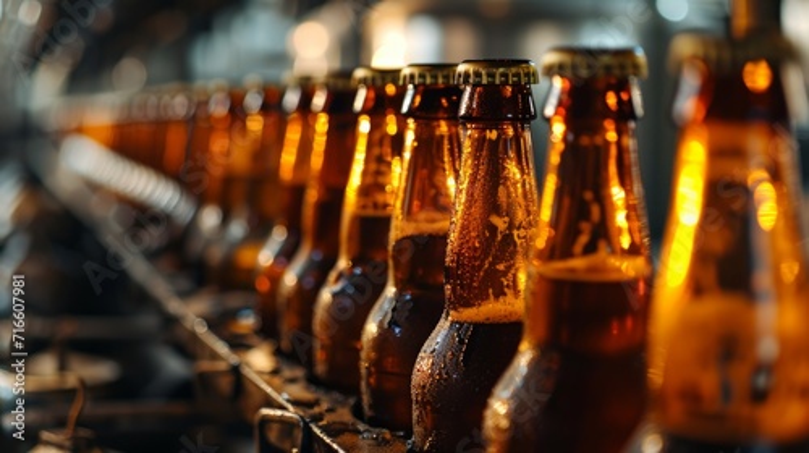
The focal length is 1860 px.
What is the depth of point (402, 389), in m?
0.634
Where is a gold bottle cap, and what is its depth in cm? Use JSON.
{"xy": [728, 50], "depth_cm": 44.3}
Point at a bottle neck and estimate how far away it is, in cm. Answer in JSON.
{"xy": [589, 225], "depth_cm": 50.7}
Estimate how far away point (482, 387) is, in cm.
56.9
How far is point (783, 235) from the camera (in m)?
0.452
